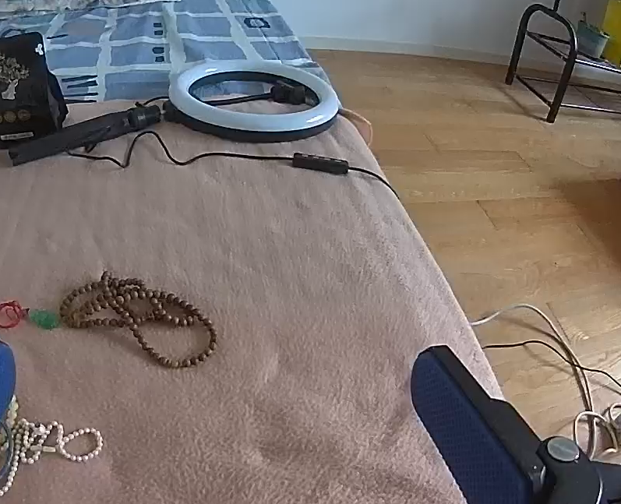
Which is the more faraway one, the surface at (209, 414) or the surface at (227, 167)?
It would be the surface at (227, 167).

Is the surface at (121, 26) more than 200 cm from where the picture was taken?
No

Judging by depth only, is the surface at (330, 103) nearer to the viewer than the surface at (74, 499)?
No

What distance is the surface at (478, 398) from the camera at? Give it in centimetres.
About 9.4 cm from the camera.

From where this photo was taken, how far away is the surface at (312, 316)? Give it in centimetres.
Close to 41.6 cm.

